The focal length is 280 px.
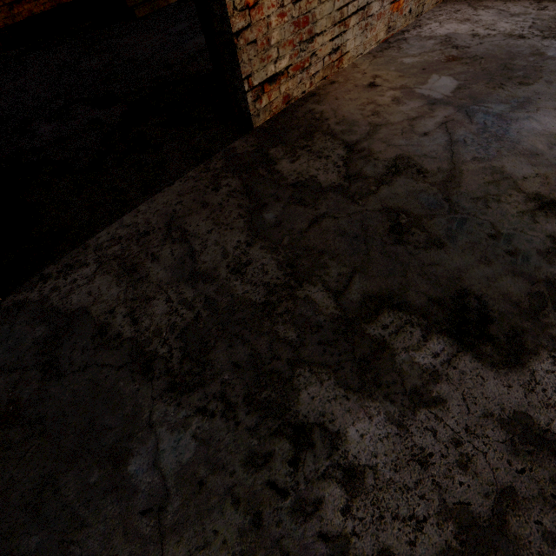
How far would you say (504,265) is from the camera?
59.6 inches

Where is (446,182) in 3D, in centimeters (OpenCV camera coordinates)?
(116, -66, 190)

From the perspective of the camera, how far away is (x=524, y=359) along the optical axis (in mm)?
1255

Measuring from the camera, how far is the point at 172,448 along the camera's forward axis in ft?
4.17

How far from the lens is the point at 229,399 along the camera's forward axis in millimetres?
1351

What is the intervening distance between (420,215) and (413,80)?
5.84 feet

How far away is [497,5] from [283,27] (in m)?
2.98

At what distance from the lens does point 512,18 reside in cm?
306

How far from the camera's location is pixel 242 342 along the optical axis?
1496mm

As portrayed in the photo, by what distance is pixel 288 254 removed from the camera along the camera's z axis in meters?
1.77

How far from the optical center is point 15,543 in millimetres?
1167

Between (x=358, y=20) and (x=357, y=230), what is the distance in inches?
99.0

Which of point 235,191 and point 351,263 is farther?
point 235,191

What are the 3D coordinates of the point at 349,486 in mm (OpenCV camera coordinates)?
(285, 827, 1105)

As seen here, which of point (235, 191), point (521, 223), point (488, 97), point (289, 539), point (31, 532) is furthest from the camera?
point (488, 97)

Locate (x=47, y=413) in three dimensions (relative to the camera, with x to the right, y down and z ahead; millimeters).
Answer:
(-1198, 706, 1444)

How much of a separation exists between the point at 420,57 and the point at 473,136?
1446mm

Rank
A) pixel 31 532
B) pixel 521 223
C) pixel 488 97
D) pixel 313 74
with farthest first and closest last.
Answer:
1. pixel 313 74
2. pixel 488 97
3. pixel 521 223
4. pixel 31 532

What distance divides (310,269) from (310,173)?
90 cm

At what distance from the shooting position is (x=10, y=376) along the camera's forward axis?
1.59m

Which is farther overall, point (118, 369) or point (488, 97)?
point (488, 97)

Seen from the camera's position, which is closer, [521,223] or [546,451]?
[546,451]

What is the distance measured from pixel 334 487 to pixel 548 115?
2951mm
